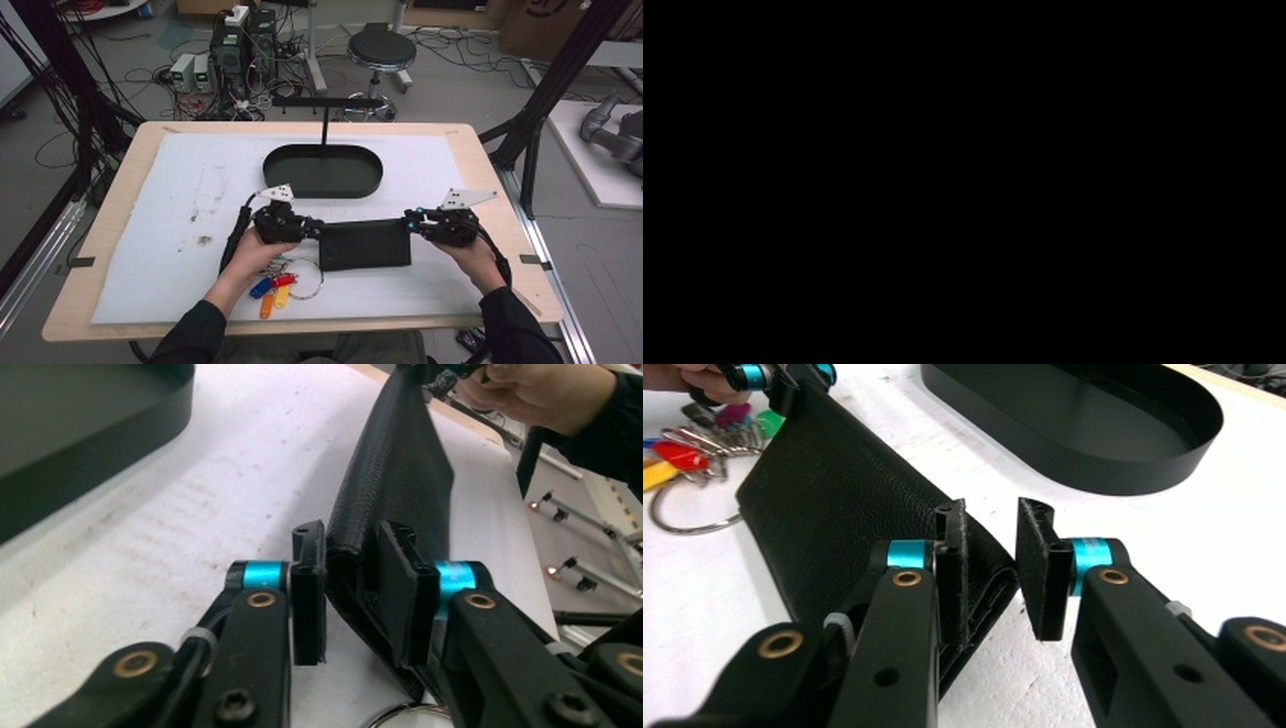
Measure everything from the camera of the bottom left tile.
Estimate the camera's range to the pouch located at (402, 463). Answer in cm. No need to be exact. 17cm or so.
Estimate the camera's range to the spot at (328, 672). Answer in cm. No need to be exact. 14cm or so.
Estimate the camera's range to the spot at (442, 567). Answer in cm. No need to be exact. 9cm or so.
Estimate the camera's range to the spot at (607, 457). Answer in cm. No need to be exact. 31cm or so.
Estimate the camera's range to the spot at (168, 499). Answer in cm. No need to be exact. 17cm or so.
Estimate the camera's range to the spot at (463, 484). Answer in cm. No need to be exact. 30cm or so.
